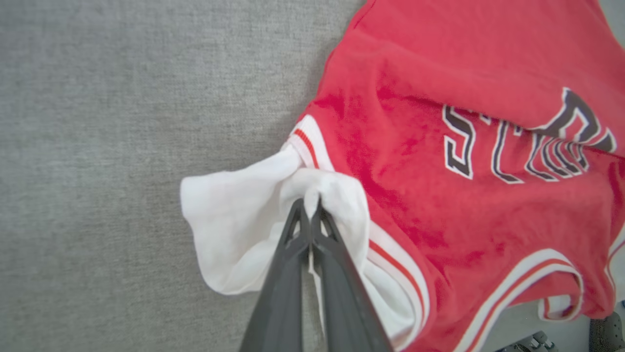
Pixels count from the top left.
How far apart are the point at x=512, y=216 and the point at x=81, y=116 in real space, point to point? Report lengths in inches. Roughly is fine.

~10 in

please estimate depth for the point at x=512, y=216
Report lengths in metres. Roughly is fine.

Roughly 0.16 m from the viewpoint.

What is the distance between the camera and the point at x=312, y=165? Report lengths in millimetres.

That's 119 mm.

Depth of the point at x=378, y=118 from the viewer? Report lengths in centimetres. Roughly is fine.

13 cm, roughly.

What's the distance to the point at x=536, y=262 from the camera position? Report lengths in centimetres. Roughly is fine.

Around 17 cm.

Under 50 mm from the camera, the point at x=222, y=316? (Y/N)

N

